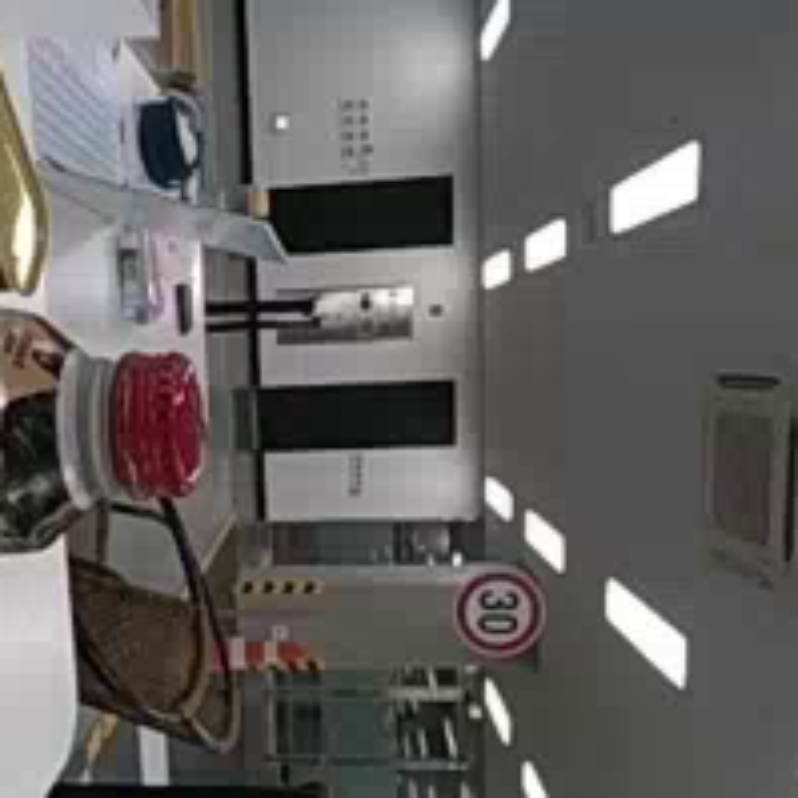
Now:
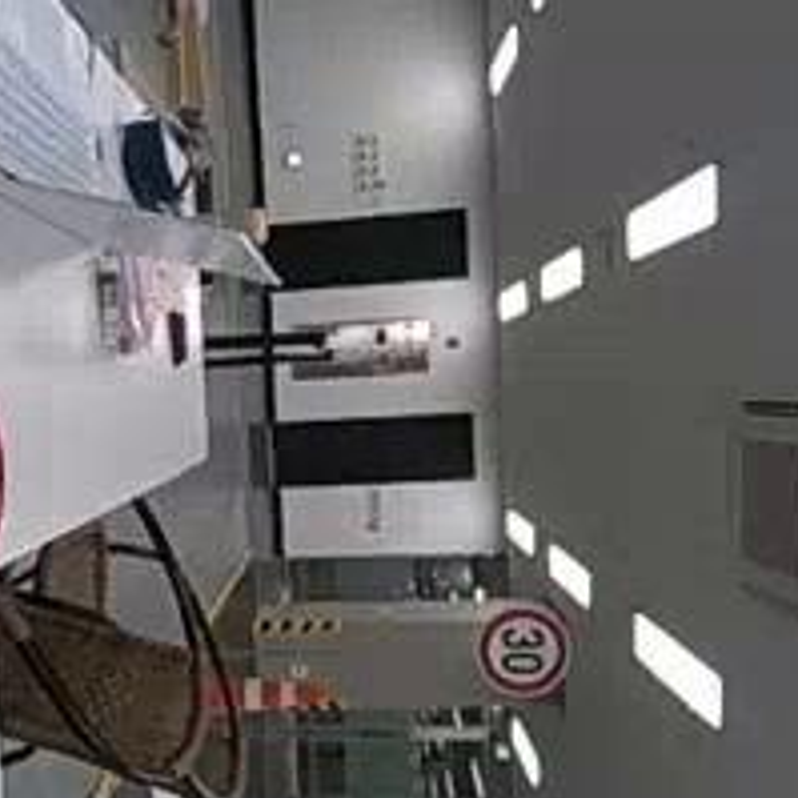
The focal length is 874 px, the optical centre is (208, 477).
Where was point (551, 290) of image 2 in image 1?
[535, 260]
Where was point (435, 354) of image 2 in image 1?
[418, 321]
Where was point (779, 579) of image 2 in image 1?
[744, 547]
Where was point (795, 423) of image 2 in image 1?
[767, 395]
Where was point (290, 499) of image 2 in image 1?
[274, 463]
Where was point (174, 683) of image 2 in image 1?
[179, 632]
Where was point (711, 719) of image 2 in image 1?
[675, 679]
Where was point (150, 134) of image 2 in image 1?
[164, 114]
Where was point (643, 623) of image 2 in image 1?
[614, 587]
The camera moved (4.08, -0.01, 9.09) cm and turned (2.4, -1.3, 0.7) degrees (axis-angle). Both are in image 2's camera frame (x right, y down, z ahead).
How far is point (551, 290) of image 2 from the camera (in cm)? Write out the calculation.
Match in image 1: (535, 260)
Lens distortion: small
Corrected for the turn = (535, 260) rotated by (-2.4, 1.3, -0.7) degrees = (552, 293)
Shift in y = 293 - 290 = 3 px, too small to triangulate
Depth ~ 679.3 cm
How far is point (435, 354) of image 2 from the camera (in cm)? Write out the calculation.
Match in image 1: (418, 321)
Lens distortion: small
Corrected for the turn = (418, 321) rotated by (-2.4, 1.3, -0.7) degrees = (436, 355)
Shift in x = 436 - 435 = 1 px, too small to triangulate
Depth ~ 919.8 cm
